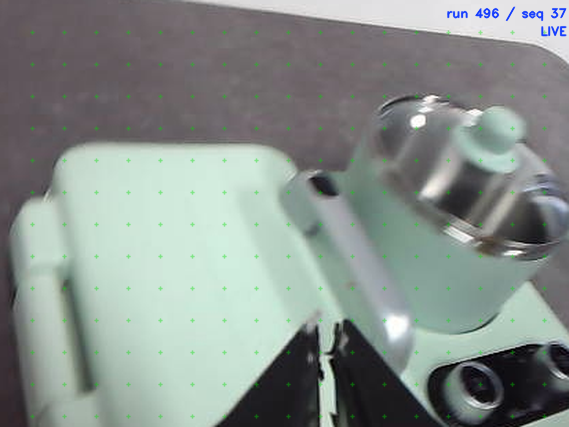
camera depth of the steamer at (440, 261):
384 millimeters
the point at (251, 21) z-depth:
801 millimeters
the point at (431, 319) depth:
419 millimeters
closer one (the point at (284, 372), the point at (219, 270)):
the point at (284, 372)
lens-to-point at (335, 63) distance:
796 millimeters
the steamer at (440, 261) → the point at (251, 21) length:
519 millimeters
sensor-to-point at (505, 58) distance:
1010 millimeters
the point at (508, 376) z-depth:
418 millimeters
